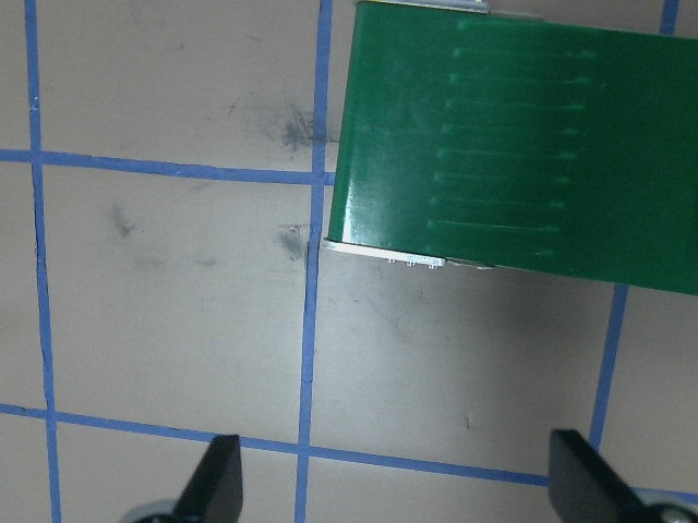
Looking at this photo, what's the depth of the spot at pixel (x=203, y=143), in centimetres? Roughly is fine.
The spot at pixel (x=203, y=143) sits about 41cm away.
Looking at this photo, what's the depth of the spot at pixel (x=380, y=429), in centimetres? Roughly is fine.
The spot at pixel (x=380, y=429) sits about 43cm away.
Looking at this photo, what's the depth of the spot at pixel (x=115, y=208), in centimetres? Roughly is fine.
The spot at pixel (x=115, y=208) sits about 42cm away.
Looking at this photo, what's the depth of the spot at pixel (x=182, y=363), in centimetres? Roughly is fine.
The spot at pixel (x=182, y=363) sits about 44cm away.
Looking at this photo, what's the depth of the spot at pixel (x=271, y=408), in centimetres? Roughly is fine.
The spot at pixel (x=271, y=408) sits about 44cm away.
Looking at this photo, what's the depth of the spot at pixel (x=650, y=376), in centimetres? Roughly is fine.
The spot at pixel (x=650, y=376) sits about 40cm away.
